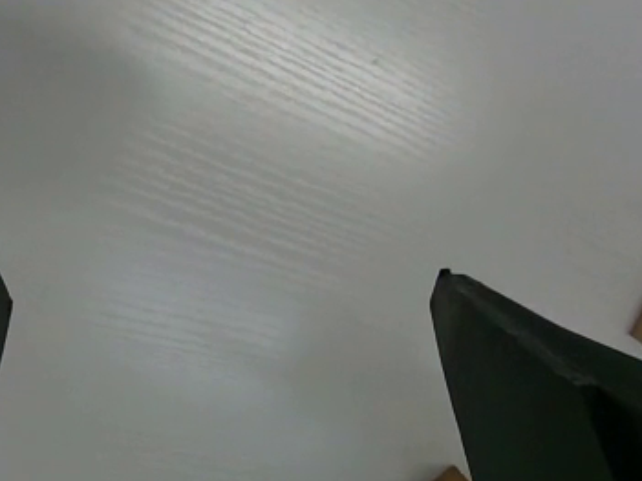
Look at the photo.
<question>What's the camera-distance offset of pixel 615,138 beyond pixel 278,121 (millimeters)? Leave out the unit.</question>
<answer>74</answer>
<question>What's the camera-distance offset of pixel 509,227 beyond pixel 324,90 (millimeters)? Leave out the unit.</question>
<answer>66</answer>
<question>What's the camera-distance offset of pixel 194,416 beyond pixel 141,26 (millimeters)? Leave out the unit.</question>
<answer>74</answer>
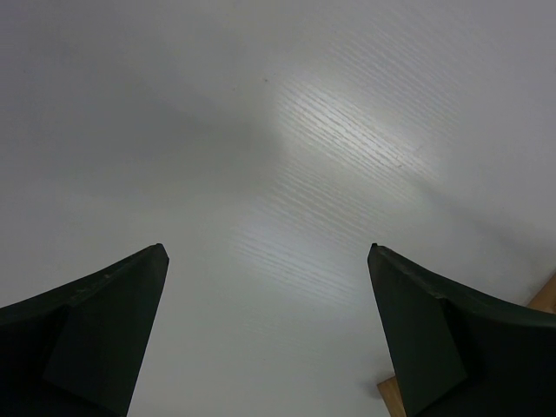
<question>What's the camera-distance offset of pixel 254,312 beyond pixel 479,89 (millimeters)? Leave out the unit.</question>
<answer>51</answer>
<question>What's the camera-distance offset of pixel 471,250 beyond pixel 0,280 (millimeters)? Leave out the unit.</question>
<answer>54</answer>
